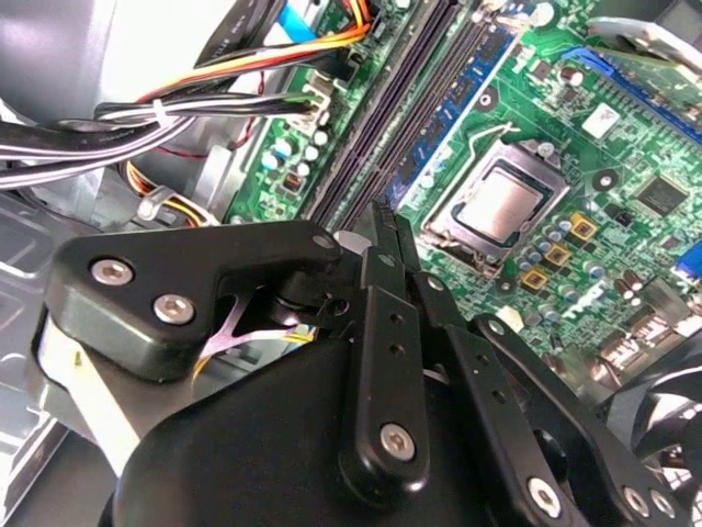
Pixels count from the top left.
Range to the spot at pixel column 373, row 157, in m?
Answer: 0.212 m.
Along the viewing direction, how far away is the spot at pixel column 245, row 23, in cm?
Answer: 13.9 cm.
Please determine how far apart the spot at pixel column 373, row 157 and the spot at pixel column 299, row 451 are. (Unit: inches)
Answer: 6.6 in.
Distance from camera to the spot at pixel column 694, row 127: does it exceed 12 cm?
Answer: Yes.
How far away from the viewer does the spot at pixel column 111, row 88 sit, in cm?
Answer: 22.0 cm.
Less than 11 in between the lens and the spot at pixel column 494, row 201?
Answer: Yes.
